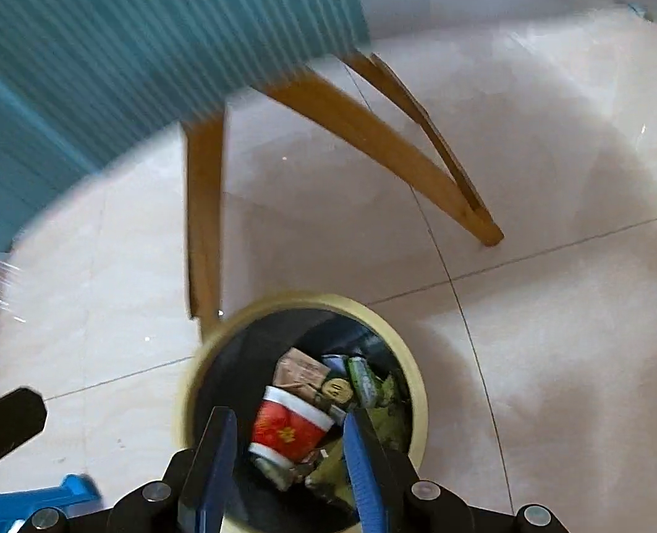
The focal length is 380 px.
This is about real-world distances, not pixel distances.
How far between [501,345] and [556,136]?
0.477m

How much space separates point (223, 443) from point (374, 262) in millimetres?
561

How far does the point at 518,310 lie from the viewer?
0.541 m

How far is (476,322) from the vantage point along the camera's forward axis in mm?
552

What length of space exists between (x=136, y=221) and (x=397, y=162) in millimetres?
726

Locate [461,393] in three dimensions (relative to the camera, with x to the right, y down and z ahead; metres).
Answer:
(0.199, 0.179, 0.511)

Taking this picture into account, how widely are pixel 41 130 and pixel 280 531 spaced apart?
0.353 meters

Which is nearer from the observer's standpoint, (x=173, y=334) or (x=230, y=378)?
(x=230, y=378)

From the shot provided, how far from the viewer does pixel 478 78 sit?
0.797 meters

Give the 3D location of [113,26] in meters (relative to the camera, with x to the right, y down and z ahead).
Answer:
(-0.061, -0.076, 0.085)

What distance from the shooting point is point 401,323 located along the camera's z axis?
1.904 feet

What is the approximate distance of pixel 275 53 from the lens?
113 mm

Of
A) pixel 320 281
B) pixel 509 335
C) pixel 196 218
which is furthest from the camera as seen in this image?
pixel 320 281

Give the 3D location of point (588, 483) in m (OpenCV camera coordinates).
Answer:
(0.398, 0.292, 0.394)

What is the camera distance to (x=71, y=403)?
0.676 meters

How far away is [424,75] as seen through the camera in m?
0.841

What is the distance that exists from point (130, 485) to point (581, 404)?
31.47 inches

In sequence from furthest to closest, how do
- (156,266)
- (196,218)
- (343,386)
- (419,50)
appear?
(419,50) → (156,266) → (343,386) → (196,218)

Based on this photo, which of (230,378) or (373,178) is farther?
(373,178)

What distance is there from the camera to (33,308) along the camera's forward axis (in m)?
0.873

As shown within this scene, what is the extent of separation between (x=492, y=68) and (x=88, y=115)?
3.197 feet

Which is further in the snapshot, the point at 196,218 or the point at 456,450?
the point at 456,450

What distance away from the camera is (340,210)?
70.7 cm
